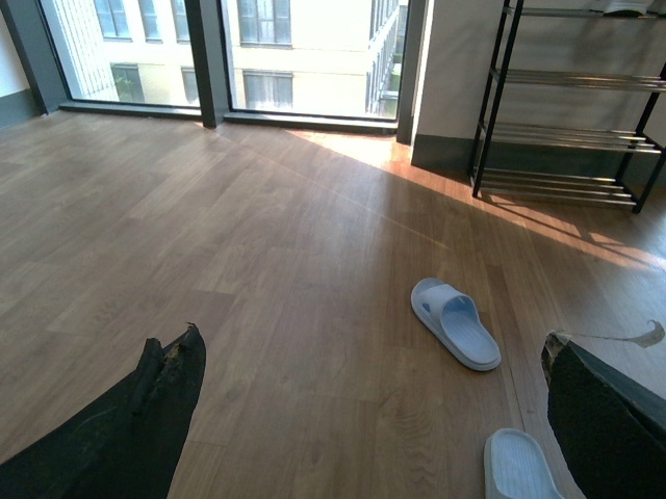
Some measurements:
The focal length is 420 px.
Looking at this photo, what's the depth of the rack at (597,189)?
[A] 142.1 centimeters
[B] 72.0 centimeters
A

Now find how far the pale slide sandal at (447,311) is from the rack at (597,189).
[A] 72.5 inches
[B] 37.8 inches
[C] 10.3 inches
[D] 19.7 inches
B

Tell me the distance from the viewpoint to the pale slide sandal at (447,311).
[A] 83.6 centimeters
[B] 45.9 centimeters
A

